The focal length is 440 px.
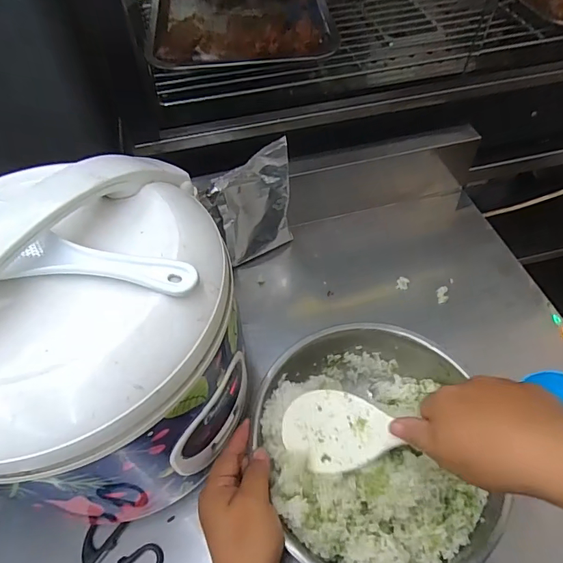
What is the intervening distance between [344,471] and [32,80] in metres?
0.55

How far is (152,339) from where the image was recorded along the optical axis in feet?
0.86

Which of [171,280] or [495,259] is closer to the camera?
[171,280]

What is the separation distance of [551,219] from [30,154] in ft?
4.10

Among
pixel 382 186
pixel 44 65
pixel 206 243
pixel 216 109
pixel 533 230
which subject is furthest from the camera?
pixel 533 230

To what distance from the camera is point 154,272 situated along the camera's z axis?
277 millimetres

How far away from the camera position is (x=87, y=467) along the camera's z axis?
0.27 meters

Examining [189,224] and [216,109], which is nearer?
[189,224]

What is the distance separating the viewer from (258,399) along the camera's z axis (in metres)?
0.40

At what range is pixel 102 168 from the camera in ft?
1.03

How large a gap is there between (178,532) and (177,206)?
304mm

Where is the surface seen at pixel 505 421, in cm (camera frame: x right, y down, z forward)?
(13.1, 8.2, 25.5)

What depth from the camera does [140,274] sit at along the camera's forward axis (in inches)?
10.91

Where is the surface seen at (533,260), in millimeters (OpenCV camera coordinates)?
(728, -60, 1263)

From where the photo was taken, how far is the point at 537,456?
0.770 ft

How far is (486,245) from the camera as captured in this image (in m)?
0.58

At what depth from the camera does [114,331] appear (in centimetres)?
25.9

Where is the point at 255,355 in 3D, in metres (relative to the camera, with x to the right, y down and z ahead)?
(-0.038, 0.106, 0.623)

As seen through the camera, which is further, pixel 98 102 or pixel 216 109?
pixel 216 109

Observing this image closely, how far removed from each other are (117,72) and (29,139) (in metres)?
0.16

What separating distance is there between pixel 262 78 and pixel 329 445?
49.4cm

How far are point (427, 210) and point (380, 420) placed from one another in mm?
422

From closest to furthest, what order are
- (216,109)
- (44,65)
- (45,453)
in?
(45,453), (44,65), (216,109)
